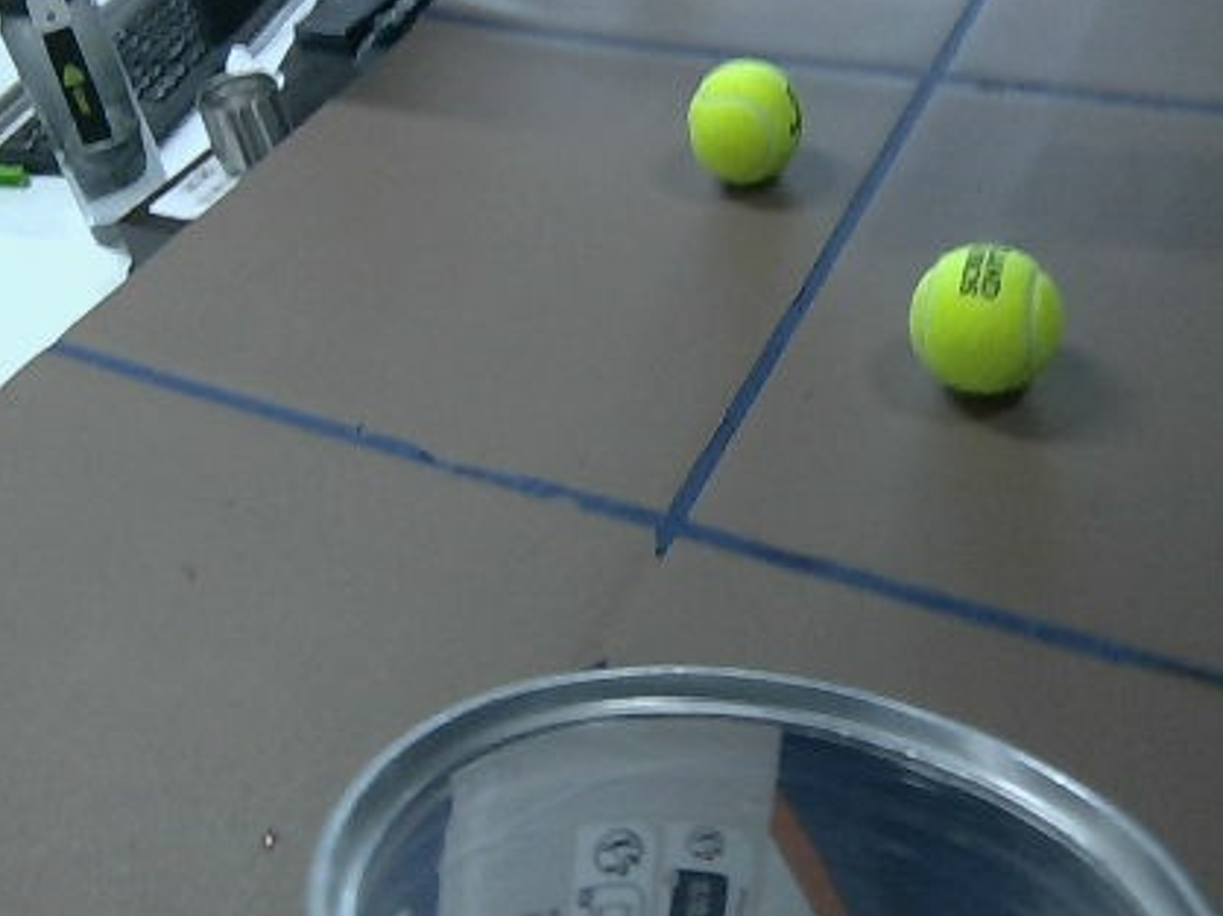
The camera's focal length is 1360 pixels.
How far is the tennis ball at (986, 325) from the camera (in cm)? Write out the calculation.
True size ~ 6.9 cm
Edges: (986, 244), (986, 393)
Size in the image = 393 - 244 = 149 px
Distance from the camera = focal length * true size / size in the image = 1360 * 6.9 / 149 = 63.0 cm
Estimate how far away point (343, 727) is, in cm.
54.8
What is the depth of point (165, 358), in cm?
75.7
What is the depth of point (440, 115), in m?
0.935
